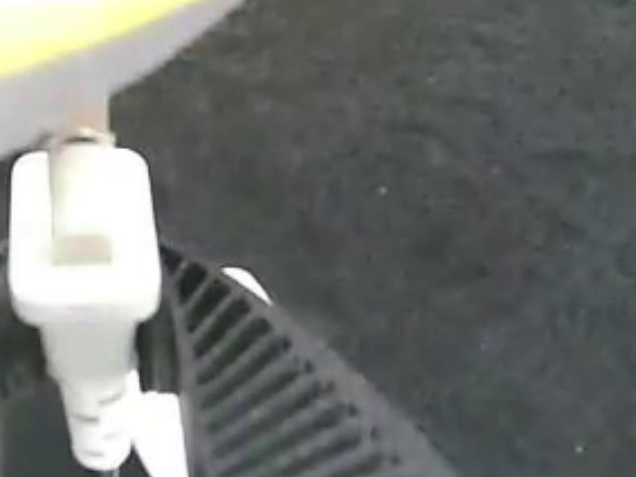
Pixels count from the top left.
**How far back from the lens is pixel column 273, row 412 in cm? Use a full sentence.**
In camera coordinates, pixel column 273, row 412 has a depth of 9.7 cm.

**Compute the depth of the white two-prong plug at column 75, row 235 in camera coordinates. I need it in cm. Use a full sentence.**
The image puts the white two-prong plug at column 75, row 235 at a depth of 10.4 cm.

**Pick the farther one: pixel column 551, row 381 or pixel column 369, row 417. Use a full sentence.**
For pixel column 551, row 381 versus pixel column 369, row 417, the deeper object is pixel column 551, row 381.

**What distance is pixel column 585, row 442 from the camera at in cm? Use a full sentence.**
The scene depth at pixel column 585, row 442 is 18.3 cm.

**Estimate the distance that separates the white two-prong plug at column 75, row 235 and pixel column 587, row 266. I need it in cm. Use a full sentence.**
The Euclidean distance from the white two-prong plug at column 75, row 235 to pixel column 587, row 266 measures 10.7 cm.

